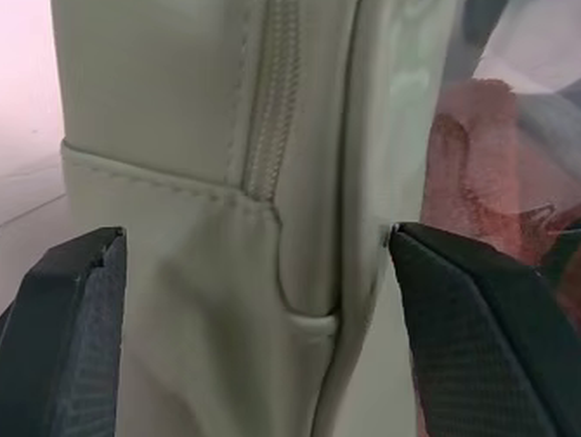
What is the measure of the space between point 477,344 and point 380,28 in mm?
44

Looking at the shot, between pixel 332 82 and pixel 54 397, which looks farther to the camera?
pixel 332 82

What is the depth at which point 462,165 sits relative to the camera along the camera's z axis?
0.143 metres

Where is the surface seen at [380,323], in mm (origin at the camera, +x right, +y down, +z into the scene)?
(14, 16, 111)

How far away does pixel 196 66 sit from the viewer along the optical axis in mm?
113

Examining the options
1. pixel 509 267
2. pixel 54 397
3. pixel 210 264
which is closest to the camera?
pixel 54 397

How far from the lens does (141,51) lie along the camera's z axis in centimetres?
12.0

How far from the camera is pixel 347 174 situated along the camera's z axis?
0.100m

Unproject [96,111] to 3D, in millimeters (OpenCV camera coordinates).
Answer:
(-39, -21, 133)

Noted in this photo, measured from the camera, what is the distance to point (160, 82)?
0.392 feet

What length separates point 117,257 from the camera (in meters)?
0.102

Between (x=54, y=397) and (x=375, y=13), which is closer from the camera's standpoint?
(x=54, y=397)

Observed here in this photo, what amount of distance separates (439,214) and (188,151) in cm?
5.4

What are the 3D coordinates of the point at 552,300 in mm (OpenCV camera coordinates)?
(28, 9, 78)

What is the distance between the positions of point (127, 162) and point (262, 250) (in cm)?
3.9

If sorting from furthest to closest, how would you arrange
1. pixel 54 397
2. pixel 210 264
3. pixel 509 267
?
1. pixel 210 264
2. pixel 509 267
3. pixel 54 397

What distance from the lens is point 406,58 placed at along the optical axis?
0.336 feet

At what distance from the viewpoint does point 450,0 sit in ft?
0.347

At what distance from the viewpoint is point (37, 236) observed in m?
0.236

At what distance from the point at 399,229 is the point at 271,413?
0.135 feet

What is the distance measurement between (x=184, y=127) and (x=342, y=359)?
0.047 metres

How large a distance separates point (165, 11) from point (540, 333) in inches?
3.08
